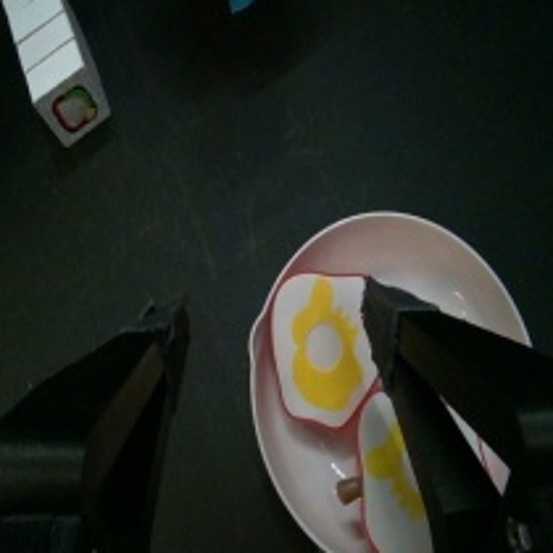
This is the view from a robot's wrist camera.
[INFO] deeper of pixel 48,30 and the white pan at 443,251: pixel 48,30
